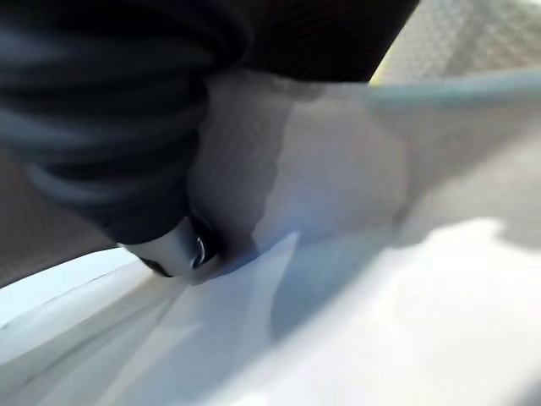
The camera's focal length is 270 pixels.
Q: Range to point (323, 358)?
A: Its depth is about 85mm.
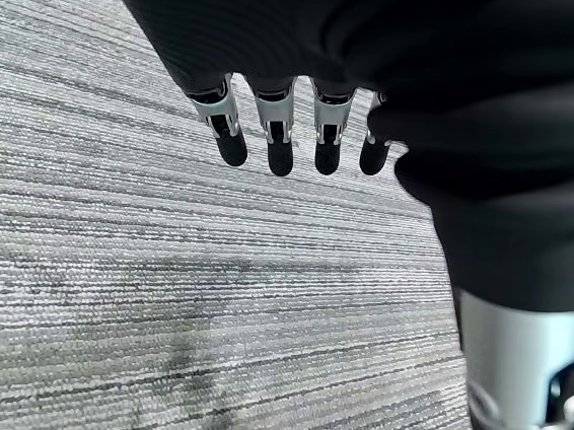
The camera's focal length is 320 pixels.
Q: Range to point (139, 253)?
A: Its depth is about 274mm.
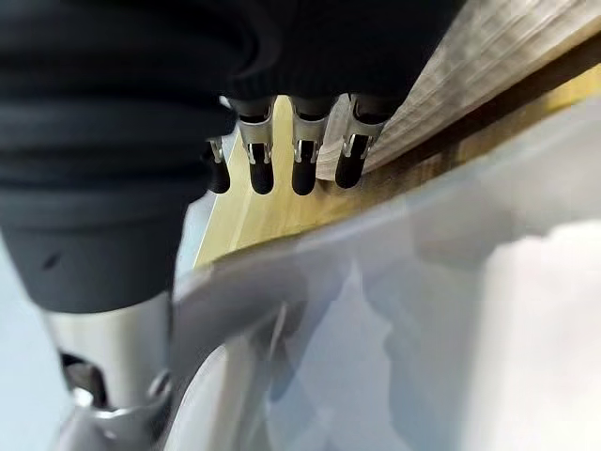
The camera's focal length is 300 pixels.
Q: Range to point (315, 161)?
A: Its depth is about 151mm.
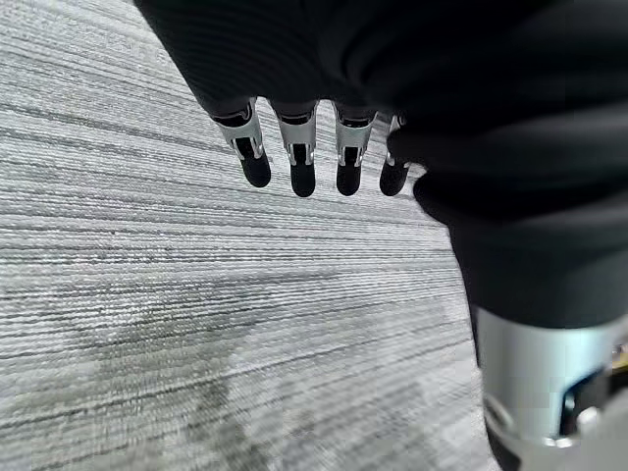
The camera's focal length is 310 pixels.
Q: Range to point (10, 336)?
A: Its depth is about 208mm.
